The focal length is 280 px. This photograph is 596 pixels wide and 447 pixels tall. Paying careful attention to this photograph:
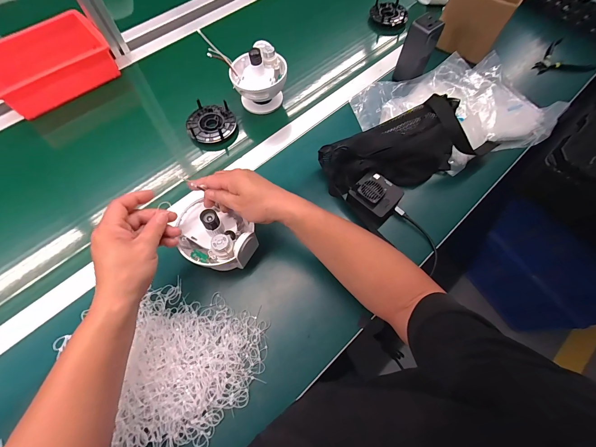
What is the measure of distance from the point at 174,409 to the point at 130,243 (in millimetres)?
234

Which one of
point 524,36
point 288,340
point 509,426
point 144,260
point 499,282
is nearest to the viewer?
point 509,426

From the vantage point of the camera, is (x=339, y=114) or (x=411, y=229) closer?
(x=411, y=229)

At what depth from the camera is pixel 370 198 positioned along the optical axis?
18.84 inches

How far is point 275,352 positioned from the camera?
0.423m

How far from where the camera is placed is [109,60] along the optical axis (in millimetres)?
616

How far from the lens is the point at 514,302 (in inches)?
40.58

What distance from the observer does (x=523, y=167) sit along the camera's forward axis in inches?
25.85

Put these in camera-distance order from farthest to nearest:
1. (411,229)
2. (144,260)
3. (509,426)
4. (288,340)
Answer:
(411,229), (288,340), (144,260), (509,426)

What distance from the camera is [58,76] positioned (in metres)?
0.584

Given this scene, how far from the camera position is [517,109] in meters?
0.551

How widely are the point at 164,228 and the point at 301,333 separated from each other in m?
0.251

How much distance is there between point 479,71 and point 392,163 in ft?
1.029

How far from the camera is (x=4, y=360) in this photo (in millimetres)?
416

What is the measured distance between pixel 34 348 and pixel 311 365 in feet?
1.386

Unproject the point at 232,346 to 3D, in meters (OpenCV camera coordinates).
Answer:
(-0.097, 0.181, 0.415)

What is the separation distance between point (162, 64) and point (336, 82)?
0.451 m

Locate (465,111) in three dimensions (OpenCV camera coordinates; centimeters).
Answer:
(32.8, -22.0, 55.0)

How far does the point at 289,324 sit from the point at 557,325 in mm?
1061

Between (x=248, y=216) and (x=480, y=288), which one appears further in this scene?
(x=480, y=288)

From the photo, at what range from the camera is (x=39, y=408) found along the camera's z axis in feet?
0.857

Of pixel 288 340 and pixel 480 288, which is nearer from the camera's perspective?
pixel 288 340

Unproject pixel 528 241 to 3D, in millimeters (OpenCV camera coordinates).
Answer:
(686, 54, 835)
